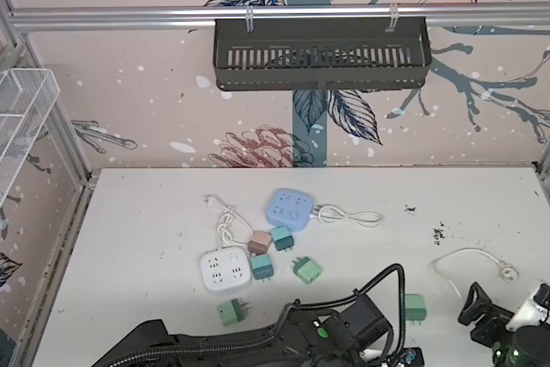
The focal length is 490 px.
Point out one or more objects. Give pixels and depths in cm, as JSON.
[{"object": "teal plug adapter", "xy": [262, 267], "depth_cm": 102.4}, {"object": "pink plug adapter", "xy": [260, 239], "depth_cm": 108.0}]
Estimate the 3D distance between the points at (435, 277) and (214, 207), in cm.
51.9
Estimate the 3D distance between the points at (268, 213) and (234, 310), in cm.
26.2
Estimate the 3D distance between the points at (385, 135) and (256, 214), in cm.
37.9
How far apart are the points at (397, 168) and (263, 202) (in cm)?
37.3
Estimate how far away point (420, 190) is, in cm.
118.0
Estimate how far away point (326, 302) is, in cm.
68.2
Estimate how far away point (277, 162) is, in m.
1.27
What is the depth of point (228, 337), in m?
0.54
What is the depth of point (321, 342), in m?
0.62
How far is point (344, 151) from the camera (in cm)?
124.7
